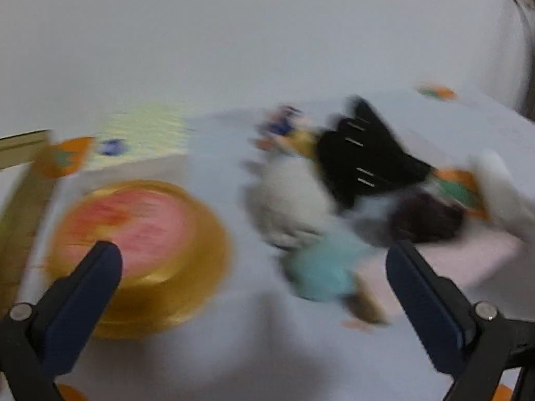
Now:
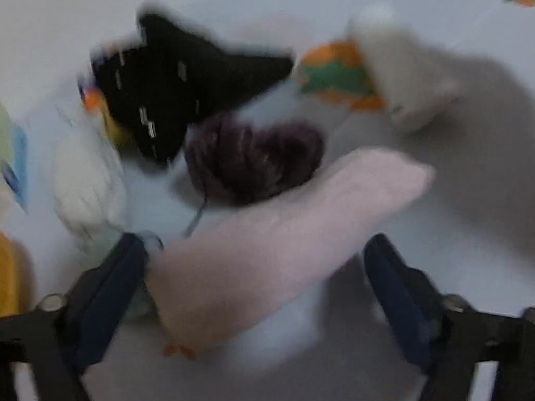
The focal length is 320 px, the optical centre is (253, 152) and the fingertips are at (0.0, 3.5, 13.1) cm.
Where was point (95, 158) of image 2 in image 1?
[317, 183]
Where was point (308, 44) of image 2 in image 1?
[441, 163]
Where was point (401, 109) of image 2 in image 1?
[501, 219]
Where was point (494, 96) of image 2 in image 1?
out of view
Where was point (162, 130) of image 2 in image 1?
[369, 186]
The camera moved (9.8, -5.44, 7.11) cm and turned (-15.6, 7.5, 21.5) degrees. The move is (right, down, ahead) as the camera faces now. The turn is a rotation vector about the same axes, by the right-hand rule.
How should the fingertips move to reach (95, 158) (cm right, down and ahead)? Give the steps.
In image 1: (317, 183)
Lens distortion: too large to triangulate
Depth by eye ≈ 16.8 cm
Right of the camera ≈ -9.1 cm
Down from the camera ≈ 0.3 cm
Offset = (right, down, depth) − fingertips = (-9.1, 0.3, 16.8) − (0.0, 3.5, 13.1) = (-9.1, -3.2, 3.7) cm
Would closing now pinch that exact spot? no
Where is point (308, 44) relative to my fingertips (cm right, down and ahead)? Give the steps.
In image 1: (441, 163)
Lens distortion: too large to triangulate
Depth by eye ≈ 25.0 cm
Right of the camera ≈ 4.6 cm
Down from the camera ≈ -9.0 cm
Offset = (right, down, depth) − fingertips = (4.6, -9.0, 25.0) − (0.0, 3.5, 13.1) = (4.6, -12.5, 11.9) cm
Would closing now pinch that exact spot? no
